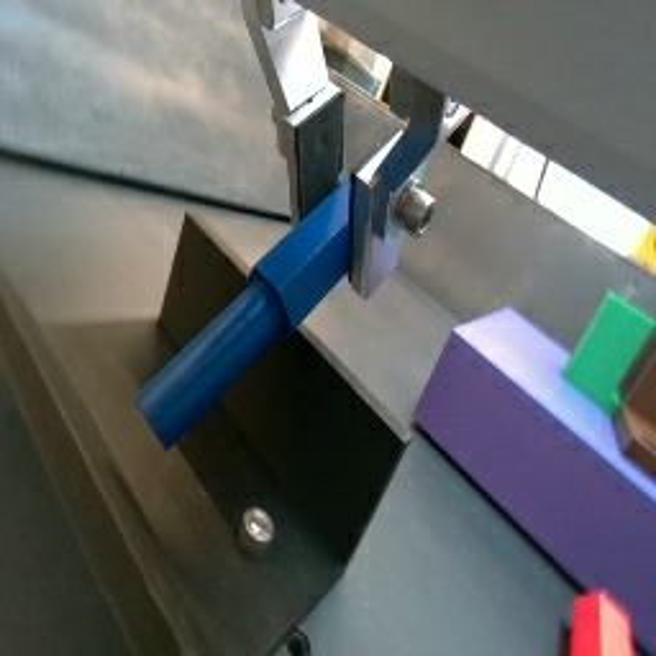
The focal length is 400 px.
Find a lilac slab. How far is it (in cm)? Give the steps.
Pixel: (498, 401)
Opposite edges: (520, 525), (613, 433)
Apparent span = √((613 − 520)² + (525 − 433)²) = 131 px
Actual span ≈ 7.4 cm
Depth = focal length × actual span ÷ apparent span = 400 × 7.4 ÷ 131 = 22.6 cm
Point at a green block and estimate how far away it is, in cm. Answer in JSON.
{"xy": [618, 331], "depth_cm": 27.2}
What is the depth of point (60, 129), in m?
0.266
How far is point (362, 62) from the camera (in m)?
2.909
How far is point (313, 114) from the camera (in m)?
0.131
